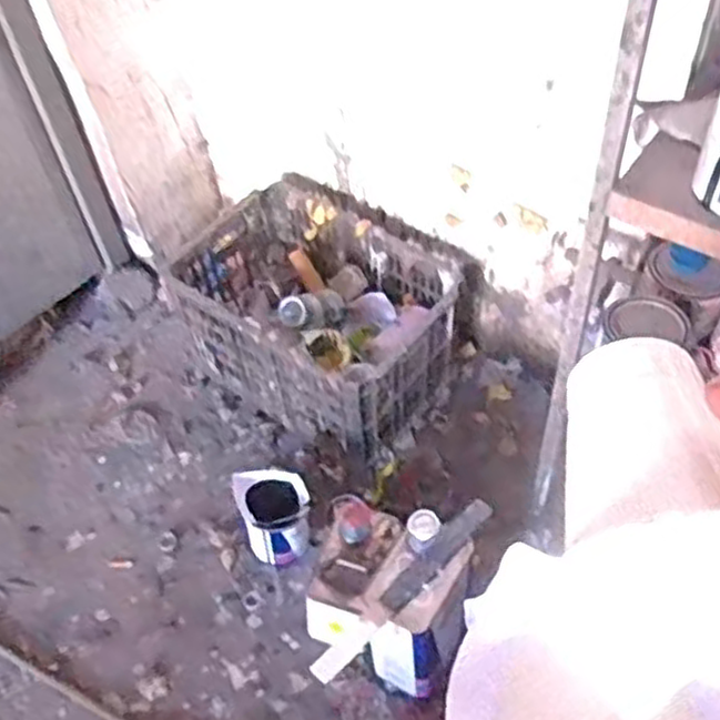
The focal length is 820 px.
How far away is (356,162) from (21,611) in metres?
1.049

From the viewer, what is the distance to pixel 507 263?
155.8 cm

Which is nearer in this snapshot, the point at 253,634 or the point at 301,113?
the point at 253,634

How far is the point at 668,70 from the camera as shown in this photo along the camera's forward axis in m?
0.991

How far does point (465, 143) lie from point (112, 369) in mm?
933

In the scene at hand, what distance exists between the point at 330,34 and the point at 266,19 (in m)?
0.160

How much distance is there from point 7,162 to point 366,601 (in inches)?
43.98

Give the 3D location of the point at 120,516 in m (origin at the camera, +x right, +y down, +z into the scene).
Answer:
(-0.461, 0.303, 1.592)

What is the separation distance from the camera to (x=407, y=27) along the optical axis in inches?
52.68

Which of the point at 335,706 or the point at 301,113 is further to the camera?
the point at 301,113

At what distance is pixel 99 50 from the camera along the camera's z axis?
1617 millimetres

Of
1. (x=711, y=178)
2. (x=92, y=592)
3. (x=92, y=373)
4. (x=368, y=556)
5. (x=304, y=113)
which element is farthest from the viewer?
(x=92, y=373)

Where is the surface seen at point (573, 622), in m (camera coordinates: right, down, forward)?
(0.086, 0.107, 0.323)

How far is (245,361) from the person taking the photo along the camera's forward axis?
1.612 metres

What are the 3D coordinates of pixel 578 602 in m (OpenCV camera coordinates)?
(0.089, 0.099, 0.325)

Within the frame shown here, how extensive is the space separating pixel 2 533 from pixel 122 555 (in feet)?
0.813

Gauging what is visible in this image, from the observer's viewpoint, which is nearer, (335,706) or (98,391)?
(335,706)

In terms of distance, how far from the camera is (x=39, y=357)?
1.907 m

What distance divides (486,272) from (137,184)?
80.3cm

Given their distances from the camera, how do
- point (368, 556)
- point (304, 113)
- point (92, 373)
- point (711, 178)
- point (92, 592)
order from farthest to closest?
point (92, 373) → point (304, 113) → point (92, 592) → point (368, 556) → point (711, 178)

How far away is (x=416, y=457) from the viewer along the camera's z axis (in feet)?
5.431

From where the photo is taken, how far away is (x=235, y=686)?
4.466 ft

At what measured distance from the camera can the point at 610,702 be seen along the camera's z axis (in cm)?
31.1
